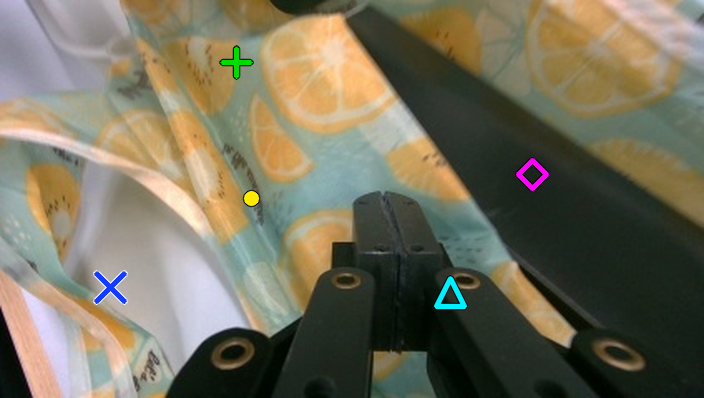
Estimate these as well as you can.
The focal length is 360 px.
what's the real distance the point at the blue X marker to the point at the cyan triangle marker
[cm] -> 14.1 centimetres
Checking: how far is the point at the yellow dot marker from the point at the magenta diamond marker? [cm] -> 8.5 centimetres
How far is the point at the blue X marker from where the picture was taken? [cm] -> 14.4 centimetres
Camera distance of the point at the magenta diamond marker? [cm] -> 10.9 centimetres
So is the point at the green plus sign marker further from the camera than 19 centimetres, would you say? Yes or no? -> no
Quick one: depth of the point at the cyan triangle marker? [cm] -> 6.6 centimetres
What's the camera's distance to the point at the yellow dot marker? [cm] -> 10.9 centimetres
